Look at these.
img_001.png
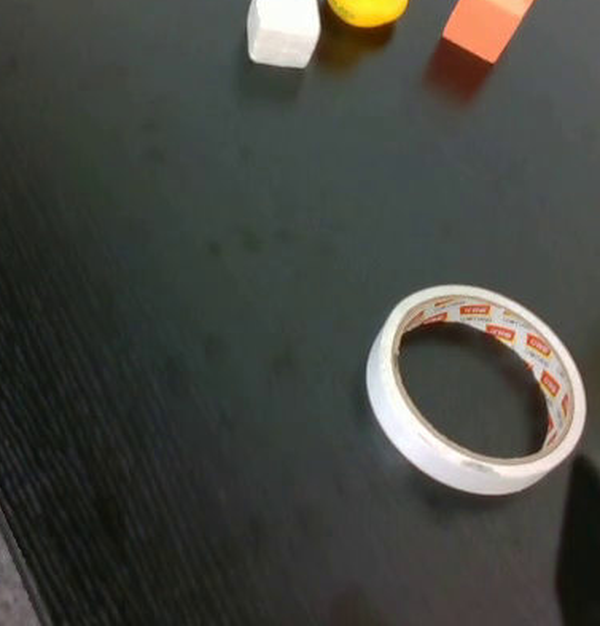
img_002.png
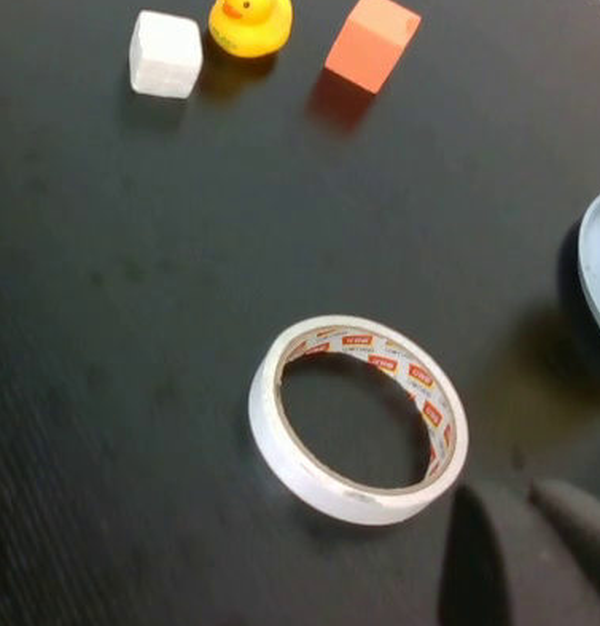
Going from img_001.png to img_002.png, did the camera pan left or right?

Right

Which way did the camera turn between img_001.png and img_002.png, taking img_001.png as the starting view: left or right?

Right

